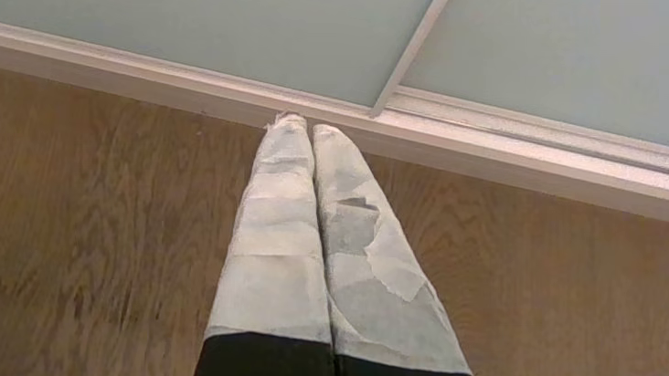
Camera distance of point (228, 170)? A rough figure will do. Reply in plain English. 77 centimeters.
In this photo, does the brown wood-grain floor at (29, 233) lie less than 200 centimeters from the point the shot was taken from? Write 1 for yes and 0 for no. 1
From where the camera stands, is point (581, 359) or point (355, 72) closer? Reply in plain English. point (355, 72)
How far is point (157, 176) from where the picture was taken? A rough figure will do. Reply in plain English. Around 75 centimeters.
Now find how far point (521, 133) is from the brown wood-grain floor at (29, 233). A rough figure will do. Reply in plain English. Roughly 62 centimeters.
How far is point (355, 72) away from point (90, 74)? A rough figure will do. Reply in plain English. Around 35 centimeters, point to point.
